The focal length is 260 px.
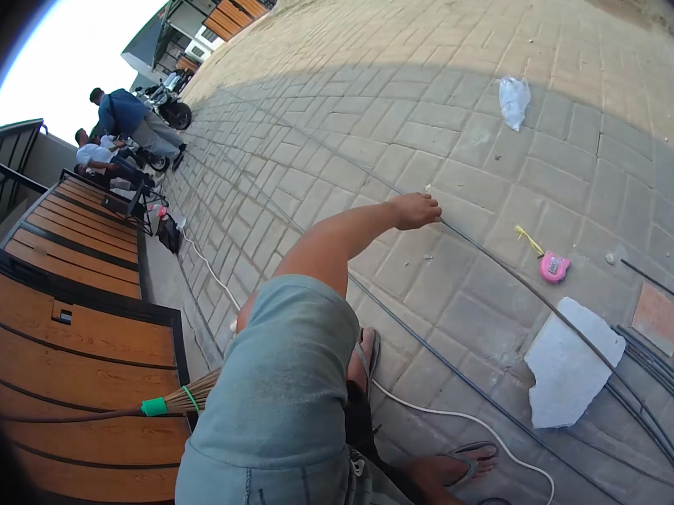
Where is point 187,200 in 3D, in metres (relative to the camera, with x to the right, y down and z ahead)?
(-1.372, -0.476, 2.060)

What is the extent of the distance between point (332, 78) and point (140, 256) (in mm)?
2639

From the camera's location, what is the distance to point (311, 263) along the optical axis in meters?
0.27

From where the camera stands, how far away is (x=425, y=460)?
428mm

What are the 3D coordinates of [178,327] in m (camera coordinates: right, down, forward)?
(-0.813, 0.370, 1.101)

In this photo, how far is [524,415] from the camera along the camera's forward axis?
38.0 centimetres

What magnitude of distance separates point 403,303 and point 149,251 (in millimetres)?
2715

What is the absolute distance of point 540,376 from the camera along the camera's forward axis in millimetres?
344

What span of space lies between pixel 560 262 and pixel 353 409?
0.52 metres

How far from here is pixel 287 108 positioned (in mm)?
1418

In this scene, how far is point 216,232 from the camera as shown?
4.578 ft

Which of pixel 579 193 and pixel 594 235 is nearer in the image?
pixel 594 235

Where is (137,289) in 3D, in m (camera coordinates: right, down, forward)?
(-1.573, 0.278, 1.567)

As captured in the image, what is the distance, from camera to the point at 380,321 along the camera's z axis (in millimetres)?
663

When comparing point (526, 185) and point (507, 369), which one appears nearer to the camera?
point (507, 369)

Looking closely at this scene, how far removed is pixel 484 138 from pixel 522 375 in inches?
25.92

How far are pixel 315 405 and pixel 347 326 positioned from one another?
0.11m

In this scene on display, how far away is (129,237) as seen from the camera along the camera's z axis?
2239mm

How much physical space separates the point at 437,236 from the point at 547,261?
29.2 cm

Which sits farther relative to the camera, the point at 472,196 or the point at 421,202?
the point at 472,196

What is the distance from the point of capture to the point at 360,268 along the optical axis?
2.475ft
